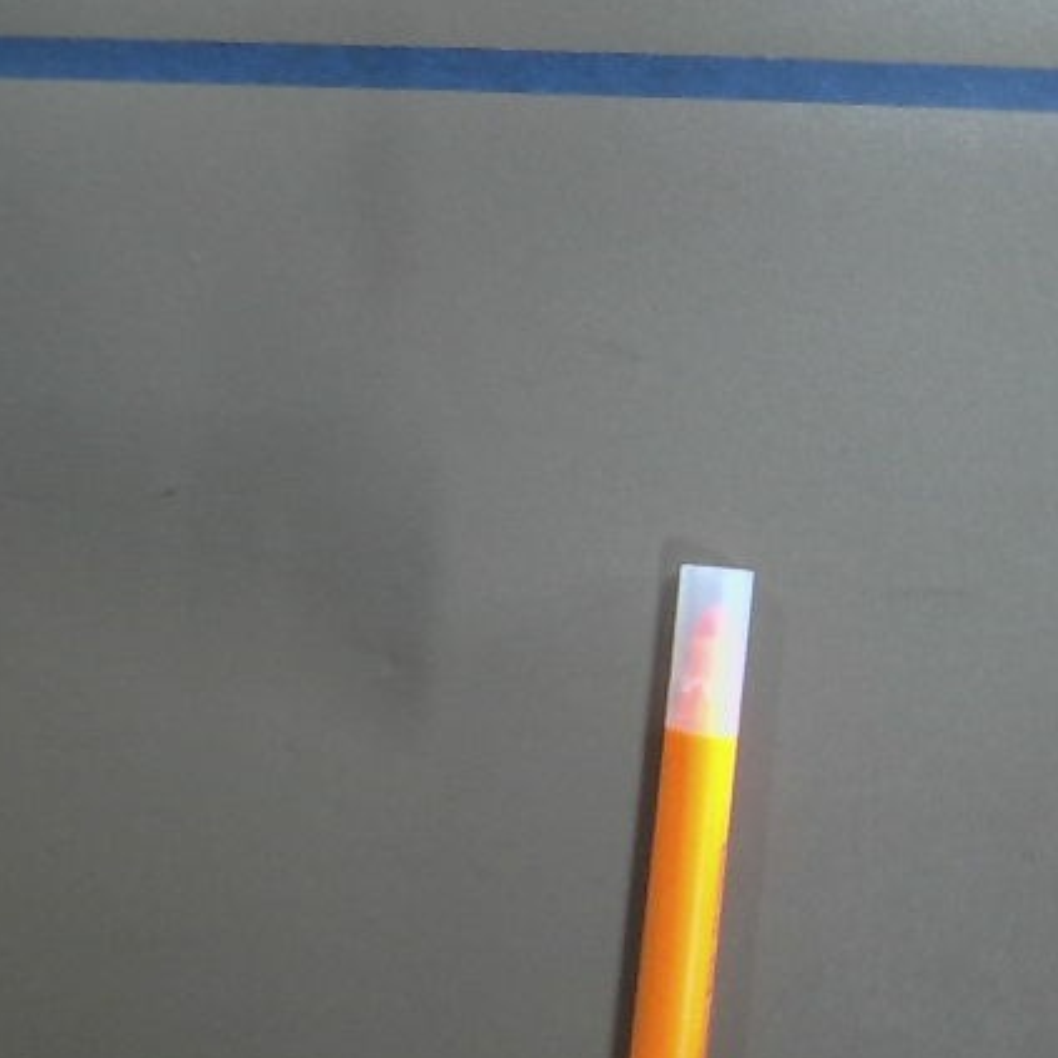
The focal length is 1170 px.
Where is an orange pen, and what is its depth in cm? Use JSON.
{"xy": [713, 597], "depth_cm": 25.6}
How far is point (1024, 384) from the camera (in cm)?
26.2
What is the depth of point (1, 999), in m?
0.263
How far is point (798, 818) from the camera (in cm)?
26.0
